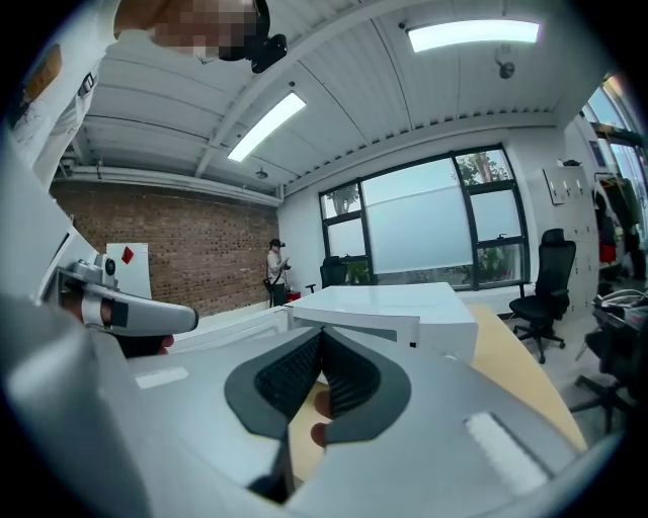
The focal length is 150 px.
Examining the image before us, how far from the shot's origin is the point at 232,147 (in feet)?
5.749

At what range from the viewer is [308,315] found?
38.3 cm

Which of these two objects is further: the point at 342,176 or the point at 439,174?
the point at 342,176

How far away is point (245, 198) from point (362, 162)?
231.9 centimetres

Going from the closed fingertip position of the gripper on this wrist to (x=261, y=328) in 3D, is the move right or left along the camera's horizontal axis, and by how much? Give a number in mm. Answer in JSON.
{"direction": "left", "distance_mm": 152}

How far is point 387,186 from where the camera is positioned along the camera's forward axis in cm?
239.2

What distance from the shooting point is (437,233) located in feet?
6.504

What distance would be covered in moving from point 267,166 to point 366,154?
1711 mm

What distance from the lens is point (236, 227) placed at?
8.883ft

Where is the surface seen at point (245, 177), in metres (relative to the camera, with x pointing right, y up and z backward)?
(-1.547, 1.533, -2.603)

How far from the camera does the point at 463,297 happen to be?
166.9 cm

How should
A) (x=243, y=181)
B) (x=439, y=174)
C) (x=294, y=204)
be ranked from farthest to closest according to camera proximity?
(x=294, y=204)
(x=243, y=181)
(x=439, y=174)

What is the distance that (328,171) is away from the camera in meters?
2.599

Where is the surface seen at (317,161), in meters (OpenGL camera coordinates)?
(-0.133, 1.713, -2.508)

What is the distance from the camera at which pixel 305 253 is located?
318.9 centimetres

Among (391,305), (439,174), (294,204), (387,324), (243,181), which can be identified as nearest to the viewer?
(387,324)

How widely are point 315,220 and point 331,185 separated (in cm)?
77.0

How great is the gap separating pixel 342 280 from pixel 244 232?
213.3 cm

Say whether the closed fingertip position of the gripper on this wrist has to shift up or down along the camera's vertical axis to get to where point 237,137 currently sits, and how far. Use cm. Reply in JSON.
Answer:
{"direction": "up", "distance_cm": 167.0}

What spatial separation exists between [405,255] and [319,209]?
1.837m

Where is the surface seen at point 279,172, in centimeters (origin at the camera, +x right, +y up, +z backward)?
(-86.8, 161.9, -268.7)

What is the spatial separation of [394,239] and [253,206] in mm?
2862

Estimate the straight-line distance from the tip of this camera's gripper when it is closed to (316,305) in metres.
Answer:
0.309

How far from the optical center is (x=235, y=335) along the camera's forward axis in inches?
11.66

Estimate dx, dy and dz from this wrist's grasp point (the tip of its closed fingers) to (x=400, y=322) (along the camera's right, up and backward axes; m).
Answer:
(0.150, -0.073, -0.152)

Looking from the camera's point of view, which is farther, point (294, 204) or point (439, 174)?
point (294, 204)
